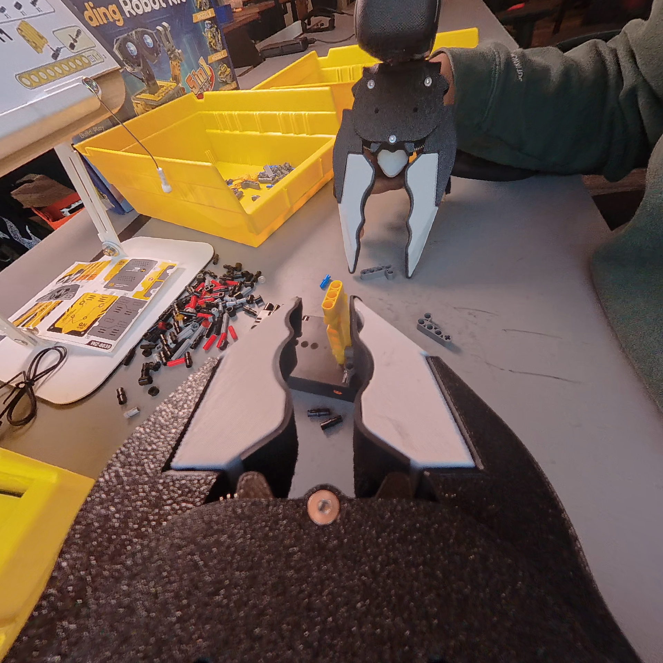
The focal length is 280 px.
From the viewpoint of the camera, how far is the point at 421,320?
23.0 centimetres

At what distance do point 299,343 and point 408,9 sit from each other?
0.650 ft

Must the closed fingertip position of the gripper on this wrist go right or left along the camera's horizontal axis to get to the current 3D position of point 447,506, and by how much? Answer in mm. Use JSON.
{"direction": "right", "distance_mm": 23}

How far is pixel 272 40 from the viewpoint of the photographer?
103.3 centimetres

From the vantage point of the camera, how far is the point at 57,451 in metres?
0.22

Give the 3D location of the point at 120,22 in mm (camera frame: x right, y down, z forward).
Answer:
(-280, -411, 369)

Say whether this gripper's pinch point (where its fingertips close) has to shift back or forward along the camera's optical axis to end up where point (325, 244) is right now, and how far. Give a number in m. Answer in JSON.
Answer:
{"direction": "forward", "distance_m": 0.173}

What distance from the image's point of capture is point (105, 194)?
433 mm

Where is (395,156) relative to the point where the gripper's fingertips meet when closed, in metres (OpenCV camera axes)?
(0.057, -0.142, 0.096)

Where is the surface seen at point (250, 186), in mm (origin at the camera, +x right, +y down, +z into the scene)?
(-124, -224, 429)

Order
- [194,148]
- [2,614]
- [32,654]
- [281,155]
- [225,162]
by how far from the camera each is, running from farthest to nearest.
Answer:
[225,162], [194,148], [281,155], [2,614], [32,654]

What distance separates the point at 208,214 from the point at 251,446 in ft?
1.11

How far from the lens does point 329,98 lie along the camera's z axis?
352 mm

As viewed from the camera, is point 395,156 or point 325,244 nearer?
point 395,156

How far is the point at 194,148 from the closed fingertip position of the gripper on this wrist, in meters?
0.52

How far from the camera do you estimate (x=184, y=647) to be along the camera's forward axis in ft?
0.12

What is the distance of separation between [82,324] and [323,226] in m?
0.28

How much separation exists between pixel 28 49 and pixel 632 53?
0.50 m

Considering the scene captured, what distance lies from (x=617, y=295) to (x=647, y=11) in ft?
3.96

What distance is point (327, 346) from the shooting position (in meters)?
0.21

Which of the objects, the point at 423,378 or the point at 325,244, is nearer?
the point at 423,378

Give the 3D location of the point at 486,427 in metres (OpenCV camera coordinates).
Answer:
(0.040, 0.025, 0.072)

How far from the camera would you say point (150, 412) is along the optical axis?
22.5 cm

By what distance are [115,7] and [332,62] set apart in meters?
0.33

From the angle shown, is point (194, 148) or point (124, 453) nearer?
point (124, 453)

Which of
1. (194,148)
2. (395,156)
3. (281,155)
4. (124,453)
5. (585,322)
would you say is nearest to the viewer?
(124,453)

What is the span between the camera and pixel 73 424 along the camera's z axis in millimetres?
230
